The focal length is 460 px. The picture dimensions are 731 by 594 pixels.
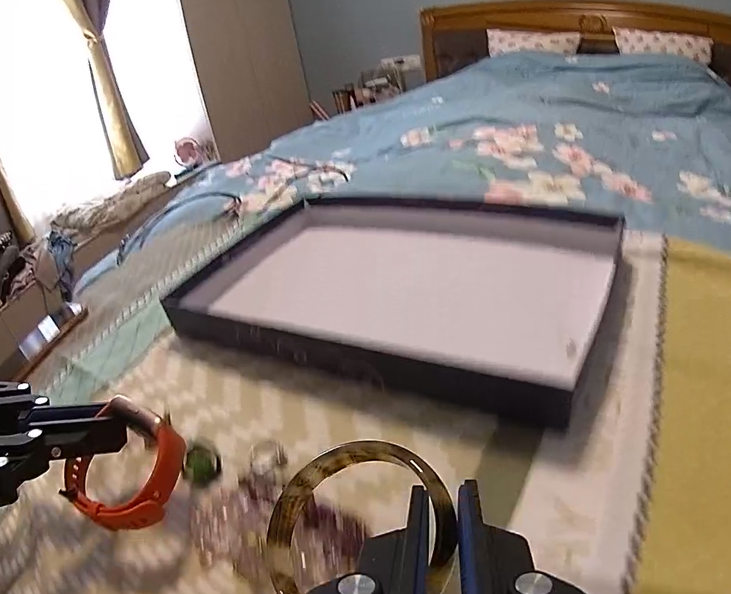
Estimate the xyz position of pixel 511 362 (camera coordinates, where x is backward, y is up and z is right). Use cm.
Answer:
(-23.0, -3.3, 7.6)

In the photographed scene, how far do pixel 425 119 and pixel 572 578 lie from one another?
1100 millimetres

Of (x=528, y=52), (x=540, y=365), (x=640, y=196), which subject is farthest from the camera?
(x=528, y=52)

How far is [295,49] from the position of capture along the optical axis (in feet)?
9.00

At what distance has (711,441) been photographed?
0.506ft

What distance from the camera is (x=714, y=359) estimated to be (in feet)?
0.63

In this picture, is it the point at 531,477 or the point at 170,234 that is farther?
the point at 170,234

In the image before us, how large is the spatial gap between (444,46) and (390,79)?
43.4 cm

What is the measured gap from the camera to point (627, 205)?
538 millimetres

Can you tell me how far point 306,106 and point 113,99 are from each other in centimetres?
129.8

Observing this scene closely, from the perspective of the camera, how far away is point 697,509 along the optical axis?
0.13 m

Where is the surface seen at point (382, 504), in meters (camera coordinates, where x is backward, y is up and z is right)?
(-0.176, -0.086, 0.005)

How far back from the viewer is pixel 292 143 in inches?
52.99

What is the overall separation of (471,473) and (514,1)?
240.2cm

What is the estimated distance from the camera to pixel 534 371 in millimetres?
221

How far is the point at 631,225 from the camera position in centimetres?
47.8

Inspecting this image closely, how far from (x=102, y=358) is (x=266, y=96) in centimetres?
270.8

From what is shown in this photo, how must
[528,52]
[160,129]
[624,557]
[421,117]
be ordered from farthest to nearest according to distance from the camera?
[160,129] → [528,52] → [421,117] → [624,557]

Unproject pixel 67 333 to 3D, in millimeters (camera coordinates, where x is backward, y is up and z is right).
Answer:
(-421, -21, -326)

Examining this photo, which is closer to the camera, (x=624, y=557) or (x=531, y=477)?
(x=624, y=557)

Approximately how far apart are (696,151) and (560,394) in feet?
3.24

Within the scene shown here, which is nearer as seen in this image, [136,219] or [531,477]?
[531,477]

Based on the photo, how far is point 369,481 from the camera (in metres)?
0.19
